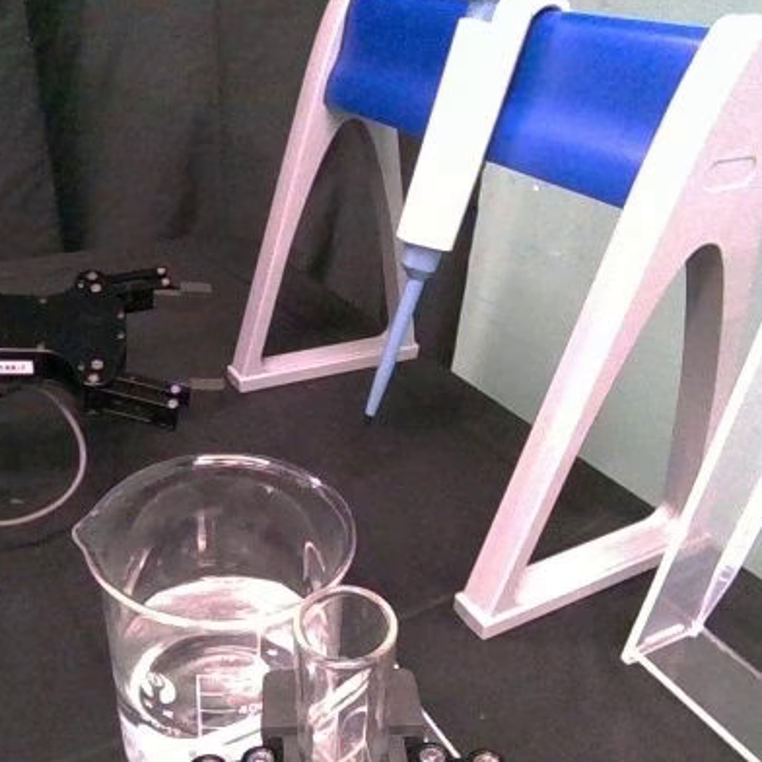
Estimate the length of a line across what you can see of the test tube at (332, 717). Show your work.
True span ~ 1.5 cm
Edge pixels: (300, 717), (383, 717)
Apparent span = 383 - 300 = 83 px
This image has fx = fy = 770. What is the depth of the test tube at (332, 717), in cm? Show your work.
Depth = focal length * true span / apparent span = 770 * 1.5 / 83 = 13.9 cm
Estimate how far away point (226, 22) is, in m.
0.758
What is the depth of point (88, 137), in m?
0.776
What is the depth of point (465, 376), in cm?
102.5
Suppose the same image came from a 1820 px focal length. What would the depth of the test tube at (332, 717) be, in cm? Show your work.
Depth = focal length * true span / apparent span = 1820 * 1.5 / 83 = 32.9 cm
